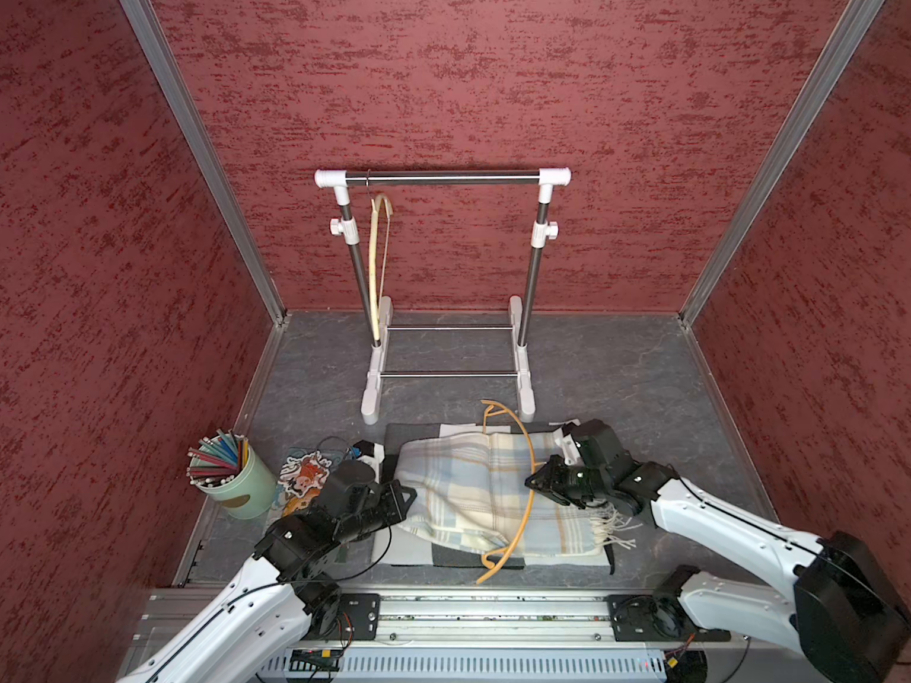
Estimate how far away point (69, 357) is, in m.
0.608
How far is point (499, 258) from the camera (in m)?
1.123
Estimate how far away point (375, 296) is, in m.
0.747
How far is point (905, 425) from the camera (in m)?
0.659
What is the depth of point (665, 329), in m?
1.202
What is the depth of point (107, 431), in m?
0.672
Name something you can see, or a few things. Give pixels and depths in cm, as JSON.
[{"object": "aluminium front rail", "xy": [415, 620], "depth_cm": 76.8}]
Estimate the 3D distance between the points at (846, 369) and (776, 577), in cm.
49.8
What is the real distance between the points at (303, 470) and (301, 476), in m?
0.016
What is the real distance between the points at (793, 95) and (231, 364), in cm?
132.4
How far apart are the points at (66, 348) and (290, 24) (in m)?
0.630
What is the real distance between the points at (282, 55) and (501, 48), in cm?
39.4
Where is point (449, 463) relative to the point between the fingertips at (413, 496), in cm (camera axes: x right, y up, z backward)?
6.4, 3.8, -8.5
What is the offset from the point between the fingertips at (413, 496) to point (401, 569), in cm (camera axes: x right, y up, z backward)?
-2.4, -14.2, -1.5
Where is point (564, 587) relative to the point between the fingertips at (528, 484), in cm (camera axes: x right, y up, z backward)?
6.0, -18.0, 3.8
